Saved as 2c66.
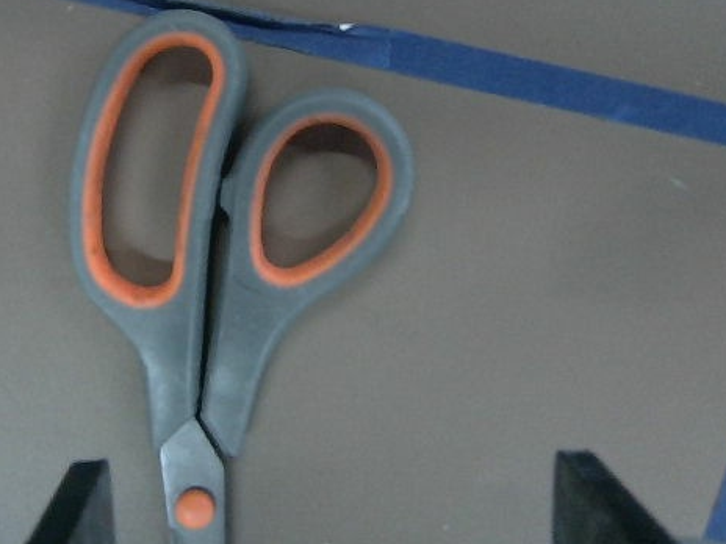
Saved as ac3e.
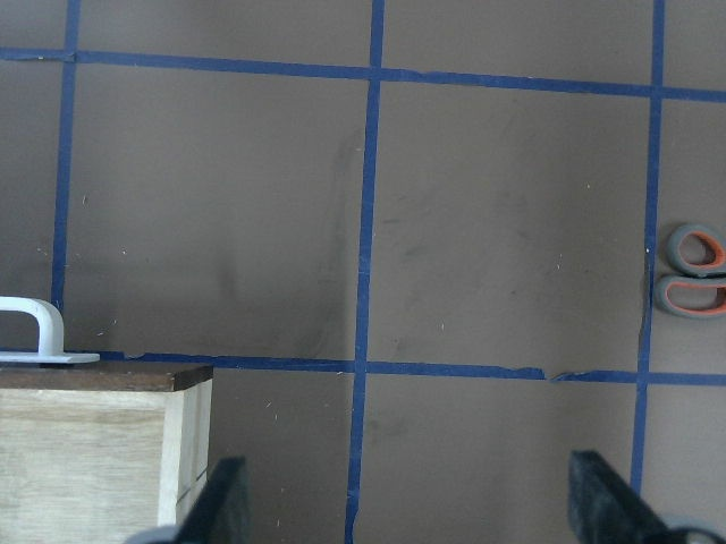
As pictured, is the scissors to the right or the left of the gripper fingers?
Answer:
right
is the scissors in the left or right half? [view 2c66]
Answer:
left
